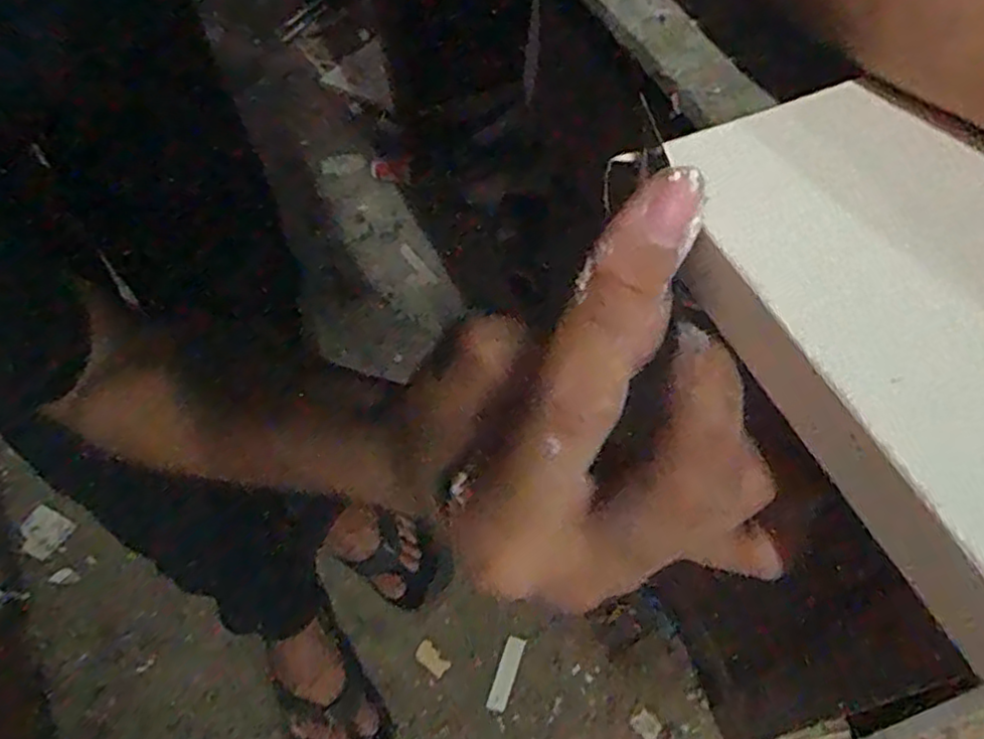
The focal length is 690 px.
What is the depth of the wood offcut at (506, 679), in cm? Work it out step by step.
Endpoints: (517, 637), (494, 713)
Actual span ≈ 9.7 cm
Span in the image = sqrt((517 - 494)^2 + (713 - 637)^2) = 79 px
Distance from the camera = focal length * actual span / span in the image = 690 * 9.7 / 79 = 84.7 cm
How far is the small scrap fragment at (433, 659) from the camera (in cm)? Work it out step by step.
Endpoints: (418, 645), (446, 672)
Actual span ≈ 4.8 cm
Span in the image = sqrt((446 - 418)^2 + (672 - 645)^2) = 39 px
Distance from the camera = focal length * actual span / span in the image = 690 * 4.8 / 39 = 84.9 cm
